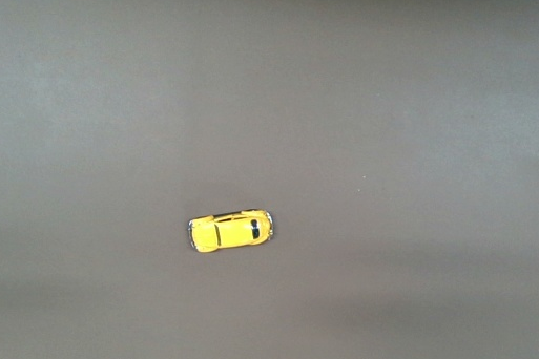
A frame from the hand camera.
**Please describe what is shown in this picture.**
A small yellow toy car rests on a plain grey surface, seen from above.

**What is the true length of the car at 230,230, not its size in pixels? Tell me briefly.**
0.112 m or so.

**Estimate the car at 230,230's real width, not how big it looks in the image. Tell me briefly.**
Around 0.047 m, I'd say.

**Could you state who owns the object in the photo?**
The owner cannot be determined from the photo.

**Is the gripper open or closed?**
The gripper is not visible.

